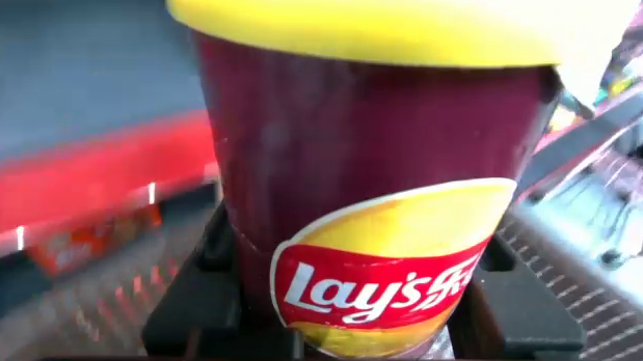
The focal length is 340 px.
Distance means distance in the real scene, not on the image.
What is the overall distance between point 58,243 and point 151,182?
5.5 cm

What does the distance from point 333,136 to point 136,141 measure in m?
0.190

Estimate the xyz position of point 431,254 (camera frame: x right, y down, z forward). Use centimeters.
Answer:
(2.0, 1.3, 6.1)

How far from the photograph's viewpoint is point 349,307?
0.221 feet

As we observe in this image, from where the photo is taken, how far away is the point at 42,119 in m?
0.195

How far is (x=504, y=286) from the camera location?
7.9 centimetres

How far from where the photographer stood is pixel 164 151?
0.203 meters

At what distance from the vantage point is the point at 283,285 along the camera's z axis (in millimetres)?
69

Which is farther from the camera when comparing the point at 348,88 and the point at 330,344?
the point at 330,344

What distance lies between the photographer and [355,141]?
0.048 m

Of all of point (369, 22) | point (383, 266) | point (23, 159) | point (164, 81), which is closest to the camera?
point (369, 22)

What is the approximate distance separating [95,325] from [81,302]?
0.048 feet

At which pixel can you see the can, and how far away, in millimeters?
[373,190], 52 millimeters

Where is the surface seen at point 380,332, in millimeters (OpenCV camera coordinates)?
(13, 32, 72)

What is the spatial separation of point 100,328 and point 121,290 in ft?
0.067

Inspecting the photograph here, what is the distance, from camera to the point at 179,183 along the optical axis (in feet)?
0.633

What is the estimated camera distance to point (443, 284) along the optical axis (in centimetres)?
6.8

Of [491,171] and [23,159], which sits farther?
[23,159]
